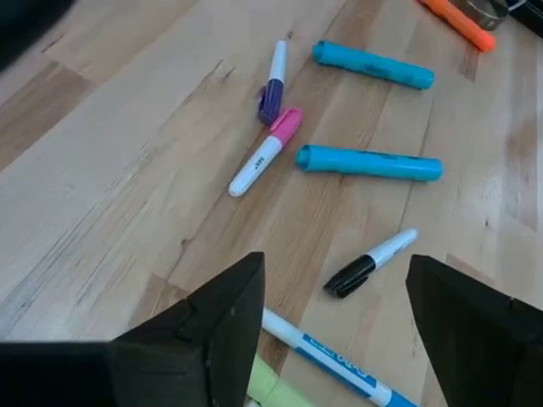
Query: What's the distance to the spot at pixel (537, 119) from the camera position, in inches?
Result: I'd estimate 15.7 in.
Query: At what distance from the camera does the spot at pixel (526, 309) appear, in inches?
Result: Around 2.6 in.
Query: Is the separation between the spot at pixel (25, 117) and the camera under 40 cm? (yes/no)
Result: Yes
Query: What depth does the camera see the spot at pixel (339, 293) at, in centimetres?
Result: Looks like 21.5 cm.
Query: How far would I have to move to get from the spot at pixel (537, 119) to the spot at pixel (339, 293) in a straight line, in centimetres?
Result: I get 35.9 cm.
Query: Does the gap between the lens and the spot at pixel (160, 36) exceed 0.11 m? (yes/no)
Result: Yes
